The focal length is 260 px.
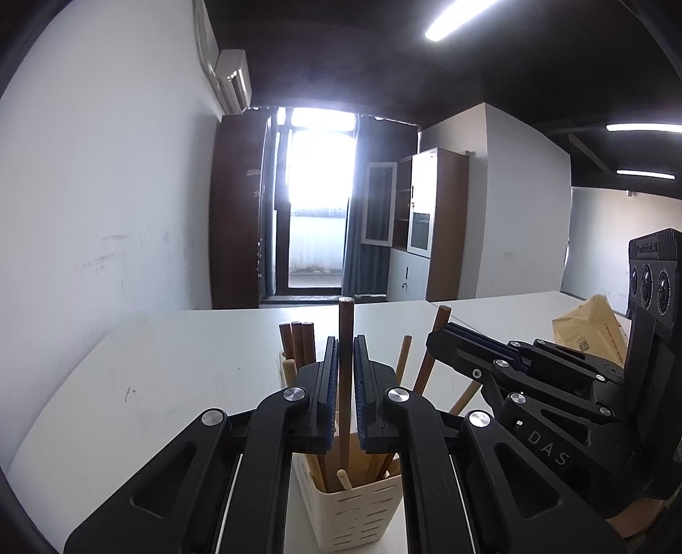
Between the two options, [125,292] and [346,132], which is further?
[346,132]

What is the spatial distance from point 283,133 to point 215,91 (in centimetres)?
138.9

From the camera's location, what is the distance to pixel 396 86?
216.1 centimetres

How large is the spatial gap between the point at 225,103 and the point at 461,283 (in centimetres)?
268.0

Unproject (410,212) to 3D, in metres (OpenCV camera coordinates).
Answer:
(0.654, -0.706, 2.526)

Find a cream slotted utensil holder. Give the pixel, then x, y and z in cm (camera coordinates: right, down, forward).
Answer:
[349,507], at (0.3, 15.9, 13.5)

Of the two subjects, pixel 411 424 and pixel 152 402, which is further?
pixel 152 402

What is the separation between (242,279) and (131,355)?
1632mm

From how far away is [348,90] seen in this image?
2.27 m

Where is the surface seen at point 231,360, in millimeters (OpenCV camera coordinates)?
(-253, 172, 523)

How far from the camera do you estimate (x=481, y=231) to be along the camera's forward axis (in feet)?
6.68

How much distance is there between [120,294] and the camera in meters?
0.67

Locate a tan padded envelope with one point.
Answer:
(593, 328)

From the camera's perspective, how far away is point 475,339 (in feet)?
0.43

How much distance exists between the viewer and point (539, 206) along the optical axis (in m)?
2.09

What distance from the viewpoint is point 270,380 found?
0.48 metres

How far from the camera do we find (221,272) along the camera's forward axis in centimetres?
198.4

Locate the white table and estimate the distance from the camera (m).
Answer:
(179, 366), 0.466 m

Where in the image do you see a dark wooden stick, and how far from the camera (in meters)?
[345,341], 0.120 meters

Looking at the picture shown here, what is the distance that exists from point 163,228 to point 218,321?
70.4 centimetres

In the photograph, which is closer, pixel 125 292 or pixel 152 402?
pixel 152 402
